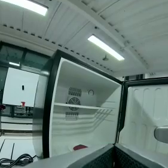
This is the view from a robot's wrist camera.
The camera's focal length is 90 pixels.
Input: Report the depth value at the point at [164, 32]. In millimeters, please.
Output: About 1414 millimeters.
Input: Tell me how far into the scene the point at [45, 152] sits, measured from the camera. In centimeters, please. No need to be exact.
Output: About 26 centimeters.
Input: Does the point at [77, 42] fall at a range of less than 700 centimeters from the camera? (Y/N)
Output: Y.
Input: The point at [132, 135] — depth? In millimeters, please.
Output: About 367 millimeters.
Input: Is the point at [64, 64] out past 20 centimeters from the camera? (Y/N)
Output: Y.
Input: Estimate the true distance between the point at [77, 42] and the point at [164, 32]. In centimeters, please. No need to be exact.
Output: About 241 centimeters.
